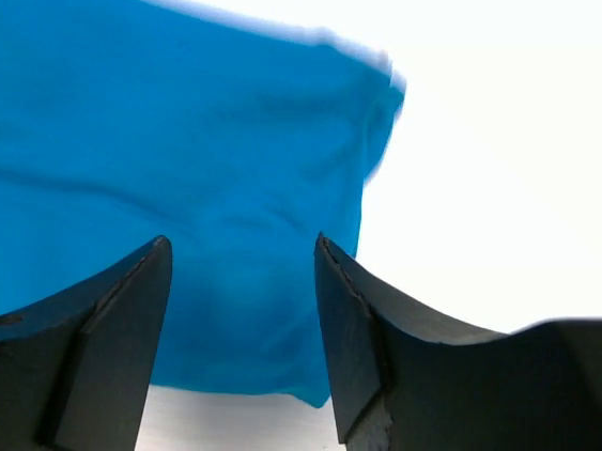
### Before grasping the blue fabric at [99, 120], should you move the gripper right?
No

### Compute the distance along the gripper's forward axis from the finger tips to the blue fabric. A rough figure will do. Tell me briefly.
Approx. 9 cm.

